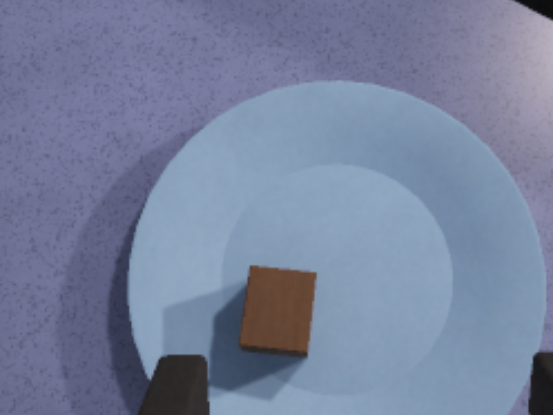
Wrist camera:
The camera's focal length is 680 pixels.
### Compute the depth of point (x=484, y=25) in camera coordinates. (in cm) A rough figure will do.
approx. 50 cm

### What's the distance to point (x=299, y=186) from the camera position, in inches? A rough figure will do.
approx. 18 in

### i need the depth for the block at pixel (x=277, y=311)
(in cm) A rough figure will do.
approx. 41 cm

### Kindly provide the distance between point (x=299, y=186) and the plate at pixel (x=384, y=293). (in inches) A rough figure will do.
approx. 4 in

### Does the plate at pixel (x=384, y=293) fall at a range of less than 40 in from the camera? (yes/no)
yes

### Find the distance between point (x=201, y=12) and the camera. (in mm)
approx. 513 mm

